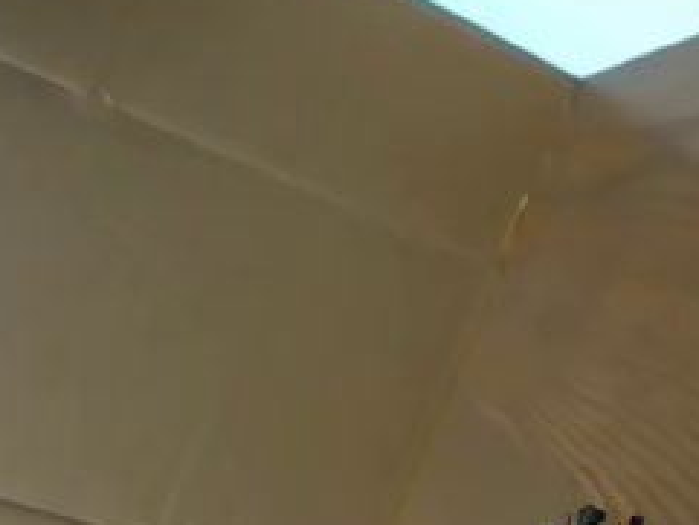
Quick one: depth of pixel (x=311, y=155) (millimetres)? Answer: 962 mm.
How far into the scene is pixel (x=482, y=465), counting from the camera (millimetres)? Answer: 792 mm.
camera to pixel (x=668, y=442) distance pls
(in millimetres) Answer: 504 mm.
